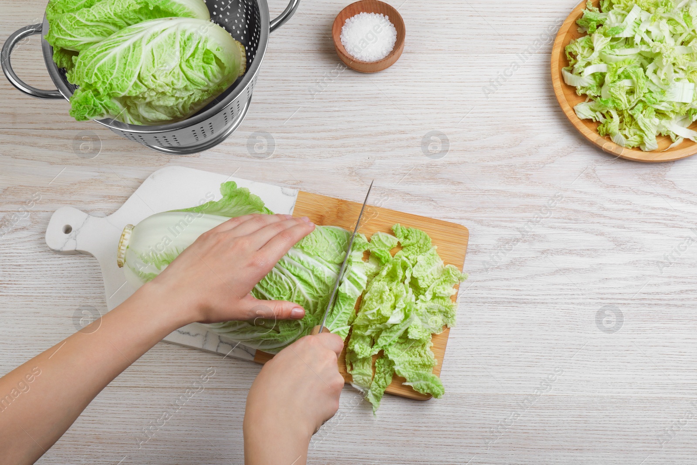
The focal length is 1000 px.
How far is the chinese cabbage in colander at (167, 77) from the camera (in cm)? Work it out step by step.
Edges: (73, 69), (243, 68)
Physical size ≈ 13.9 cm
Size in the image = sqrt((243 - 73)^2 + (69 - 68)^2) = 170 px
Distance from the camera = focal length * physical size / size in the image = 1000 * 13.9 / 170 = 81.8 cm
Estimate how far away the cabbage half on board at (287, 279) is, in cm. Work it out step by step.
Edges: (127, 226), (353, 320)
Physical size ≈ 20.8 cm
Size in the image = sqrt((353 - 127)^2 + (320 - 226)^2) = 245 px
Distance from the camera = focal length * physical size / size in the image = 1000 * 20.8 / 245 = 84.9 cm
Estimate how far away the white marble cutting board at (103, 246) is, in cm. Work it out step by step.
Edges: (46, 243), (296, 190)
Physical size ≈ 23.0 cm
Size in the image = sqrt((296 - 46)^2 + (243 - 190)^2) = 256 px
Distance from the camera = focal length * physical size / size in the image = 1000 * 23.0 / 256 = 89.8 cm
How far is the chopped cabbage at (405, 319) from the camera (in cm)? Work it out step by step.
Edges: (409, 227), (374, 415)
Physical size ≈ 16.5 cm
Size in the image = sqrt((409 - 374)^2 + (415 - 227)^2) = 191 px
Distance from the camera = focal length * physical size / size in the image = 1000 * 16.5 / 191 = 86.4 cm
